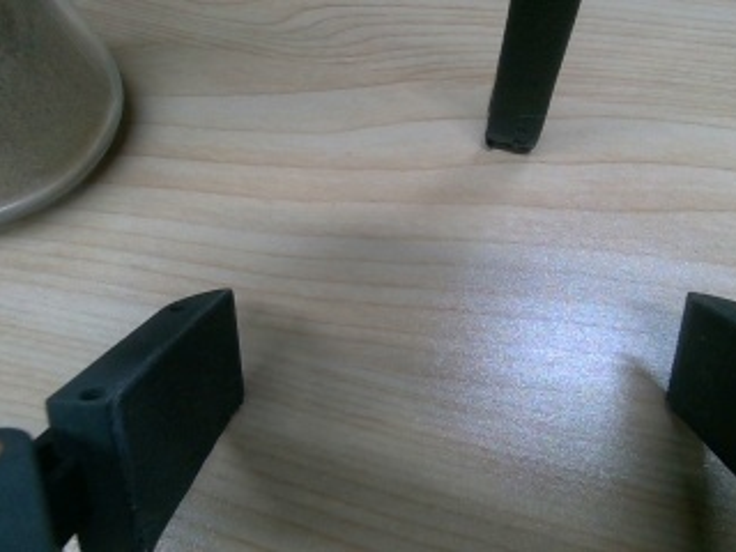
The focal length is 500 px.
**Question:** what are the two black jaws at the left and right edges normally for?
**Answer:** gripping and picking up objects

**Question:** How far off is the surface at 231,486 from whoever took this picture? In inches, please.
**Answer:** 5.2 inches.

**Question:** Please tell me the depth of the surface at 26,77 as seen from the camera. In inches, please.
**Answer:** 6.0 inches.

**Question:** Please report the distance between the lens and the surface at 302,233. In inches, please.
**Answer:** 6.4 inches.

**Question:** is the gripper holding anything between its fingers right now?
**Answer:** No, there's nothing between the fingers.

**Question:** If you measured straight from the surface at 686,486 to the surface at 442,415 with a ruler, what would you get? In inches, please.
**Answer:** 2.5 inches.

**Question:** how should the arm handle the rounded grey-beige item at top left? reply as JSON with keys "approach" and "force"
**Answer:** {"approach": "move in slowly and get the whole item in view before grasping", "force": "gentle, in case it is breakable"}

